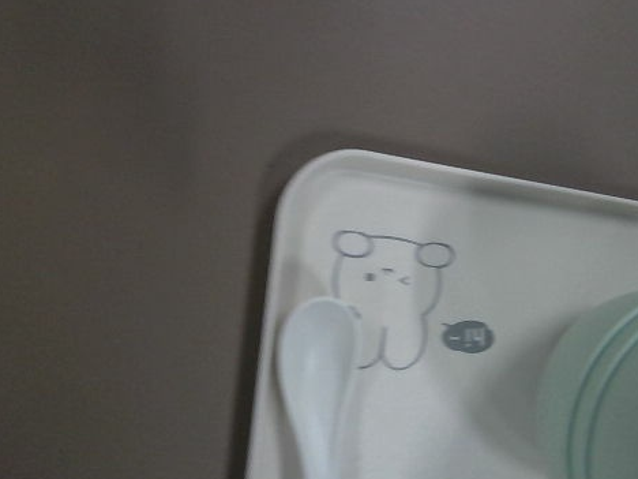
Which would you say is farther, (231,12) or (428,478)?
(428,478)

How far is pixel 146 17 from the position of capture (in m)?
0.256

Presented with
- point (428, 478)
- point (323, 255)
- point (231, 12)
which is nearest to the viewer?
point (231, 12)

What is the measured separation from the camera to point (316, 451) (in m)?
0.282

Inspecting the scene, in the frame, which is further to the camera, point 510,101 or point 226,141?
point 510,101

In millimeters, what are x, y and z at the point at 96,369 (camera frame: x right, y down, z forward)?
(-91, 53, 266)

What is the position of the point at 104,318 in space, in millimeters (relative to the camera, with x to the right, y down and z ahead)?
(-88, 32, 264)

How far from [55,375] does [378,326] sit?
13.9 cm

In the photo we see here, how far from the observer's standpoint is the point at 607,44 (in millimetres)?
315

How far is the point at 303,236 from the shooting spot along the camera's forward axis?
282 millimetres

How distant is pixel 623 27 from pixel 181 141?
0.229 meters

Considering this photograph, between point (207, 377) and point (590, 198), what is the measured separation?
0.204 metres

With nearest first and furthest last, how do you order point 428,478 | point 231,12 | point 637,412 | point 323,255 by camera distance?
point 637,412 → point 231,12 → point 323,255 → point 428,478

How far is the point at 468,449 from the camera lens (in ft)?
1.041

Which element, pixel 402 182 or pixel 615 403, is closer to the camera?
pixel 615 403

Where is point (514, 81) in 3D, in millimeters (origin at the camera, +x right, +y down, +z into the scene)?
(95, -77, 303)

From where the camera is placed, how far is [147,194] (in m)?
0.264

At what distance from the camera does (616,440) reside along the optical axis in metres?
0.243

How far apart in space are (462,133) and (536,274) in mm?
82

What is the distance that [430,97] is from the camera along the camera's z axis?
0.292 m

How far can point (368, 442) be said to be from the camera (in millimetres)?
301

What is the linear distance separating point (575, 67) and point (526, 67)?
28mm

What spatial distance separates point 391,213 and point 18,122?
16.0 cm
